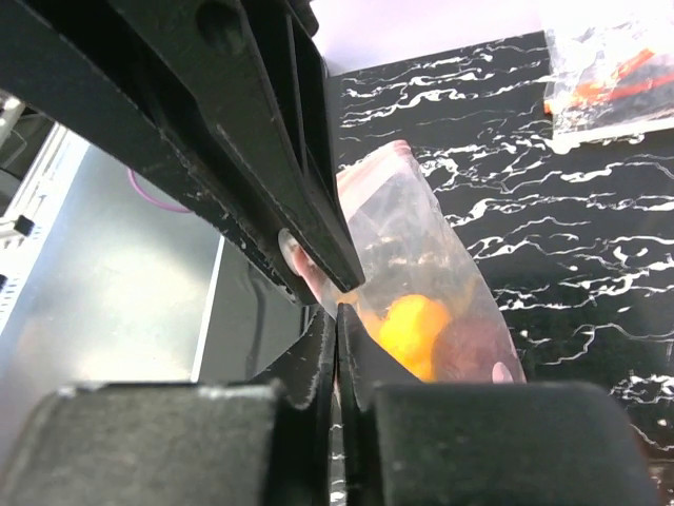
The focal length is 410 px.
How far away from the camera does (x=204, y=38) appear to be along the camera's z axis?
2.95 inches

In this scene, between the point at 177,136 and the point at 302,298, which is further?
the point at 302,298

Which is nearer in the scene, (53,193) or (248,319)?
(248,319)

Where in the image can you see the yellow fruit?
(413,327)

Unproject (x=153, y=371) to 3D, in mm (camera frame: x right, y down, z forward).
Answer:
(-226, 137, 493)

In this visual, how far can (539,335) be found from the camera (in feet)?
1.32

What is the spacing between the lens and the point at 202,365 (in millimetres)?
478

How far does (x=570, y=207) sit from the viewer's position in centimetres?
46.2

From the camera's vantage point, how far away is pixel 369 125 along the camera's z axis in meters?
0.61

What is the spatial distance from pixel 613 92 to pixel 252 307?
19.59 inches

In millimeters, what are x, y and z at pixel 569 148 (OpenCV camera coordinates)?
(280, -134, 502)

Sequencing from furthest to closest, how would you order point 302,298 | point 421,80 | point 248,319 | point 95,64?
point 421,80, point 248,319, point 302,298, point 95,64

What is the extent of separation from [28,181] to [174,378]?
0.57 metres

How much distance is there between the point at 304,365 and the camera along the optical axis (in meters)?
0.09

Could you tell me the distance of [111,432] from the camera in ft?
0.10

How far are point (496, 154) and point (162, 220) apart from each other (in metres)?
0.48

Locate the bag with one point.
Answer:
(421, 242)

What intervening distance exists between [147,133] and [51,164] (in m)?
0.88

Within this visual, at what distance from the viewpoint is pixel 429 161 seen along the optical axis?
1.798ft
